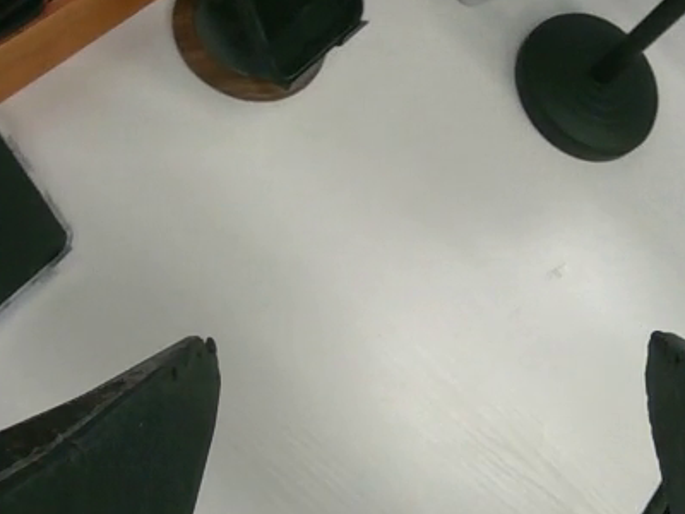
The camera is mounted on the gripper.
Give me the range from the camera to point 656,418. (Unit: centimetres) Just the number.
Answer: 13.5
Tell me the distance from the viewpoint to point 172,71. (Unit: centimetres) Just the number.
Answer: 45.0
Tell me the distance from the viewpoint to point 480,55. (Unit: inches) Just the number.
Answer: 19.9
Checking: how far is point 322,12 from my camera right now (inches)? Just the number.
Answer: 16.1
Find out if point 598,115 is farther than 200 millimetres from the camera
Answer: Yes.
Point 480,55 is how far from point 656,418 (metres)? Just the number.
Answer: 0.410
